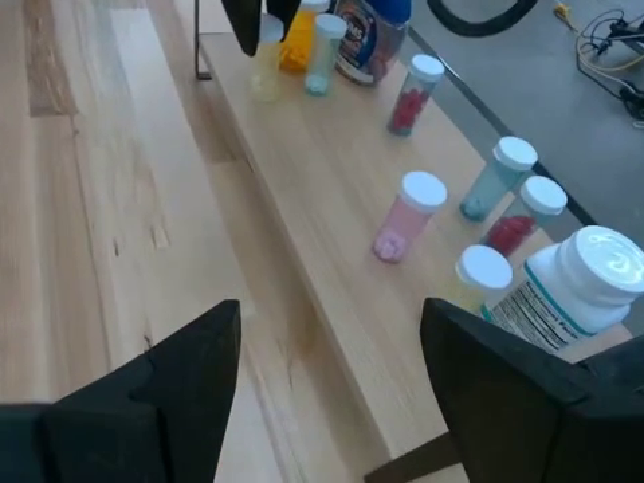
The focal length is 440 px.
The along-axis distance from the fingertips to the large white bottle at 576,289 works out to 0.09 metres.
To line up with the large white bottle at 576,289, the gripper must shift right.
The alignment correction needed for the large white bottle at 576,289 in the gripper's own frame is 0.13 metres right and 0.04 metres down.
